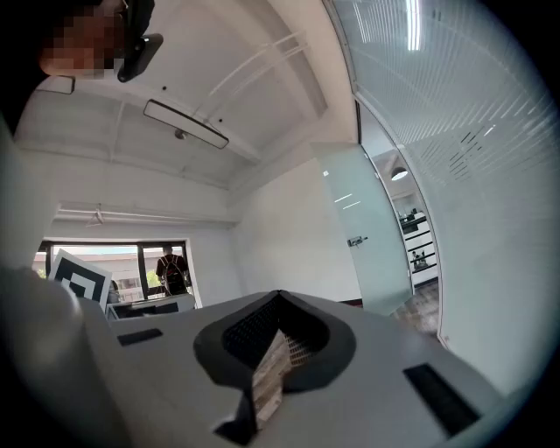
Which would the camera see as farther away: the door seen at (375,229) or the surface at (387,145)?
the surface at (387,145)
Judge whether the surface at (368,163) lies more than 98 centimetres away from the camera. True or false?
true
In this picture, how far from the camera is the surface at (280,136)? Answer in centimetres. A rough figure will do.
roughly 252 centimetres
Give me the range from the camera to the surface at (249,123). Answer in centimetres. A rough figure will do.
roughly 203 centimetres
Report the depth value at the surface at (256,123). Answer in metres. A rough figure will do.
roughly 2.08 metres
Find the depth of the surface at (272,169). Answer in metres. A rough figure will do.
roughly 2.57 metres
